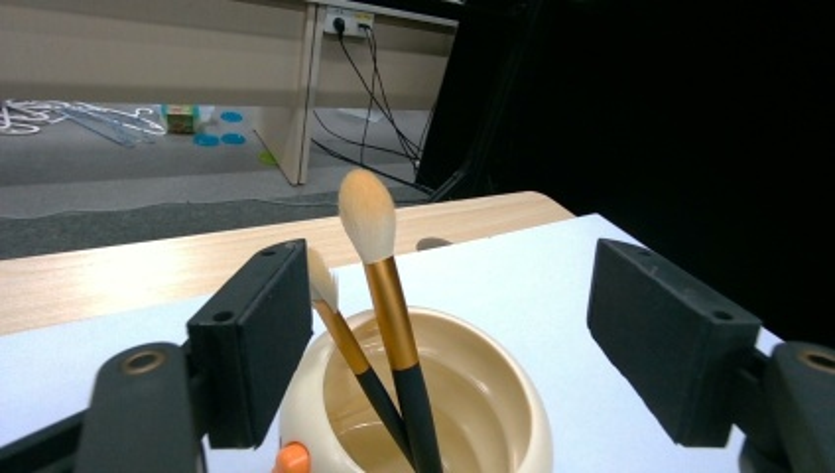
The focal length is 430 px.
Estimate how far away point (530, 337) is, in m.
0.340
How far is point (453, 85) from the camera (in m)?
1.329
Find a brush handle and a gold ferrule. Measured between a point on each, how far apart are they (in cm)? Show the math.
Brush handle: pixel (369, 381), depth ~ 16.7 cm
Gold ferrule: pixel (381, 270), depth ~ 16.5 cm
Difference in the image plane ~ 4.3 cm
Depth difference = 16.7 - 16.5 = 0.2 cm
Distance = sqrt(difference in the image plane**2 + depth difference**2) = sqrt(4.3**2 + 0.2**2) = 4.3 cm
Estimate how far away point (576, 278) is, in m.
0.423
